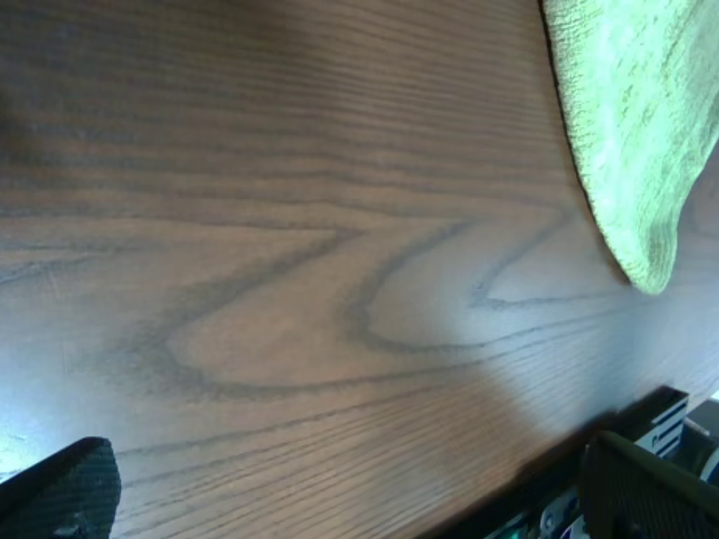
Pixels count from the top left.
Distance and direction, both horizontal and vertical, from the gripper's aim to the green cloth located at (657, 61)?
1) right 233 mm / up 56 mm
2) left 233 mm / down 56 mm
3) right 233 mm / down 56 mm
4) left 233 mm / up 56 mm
1) right 233 mm / up 56 mm
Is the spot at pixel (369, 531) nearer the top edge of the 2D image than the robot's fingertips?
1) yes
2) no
2) no
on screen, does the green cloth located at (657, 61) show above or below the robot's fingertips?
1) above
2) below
1) above
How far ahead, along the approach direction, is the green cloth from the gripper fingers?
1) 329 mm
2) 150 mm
1) 329 mm
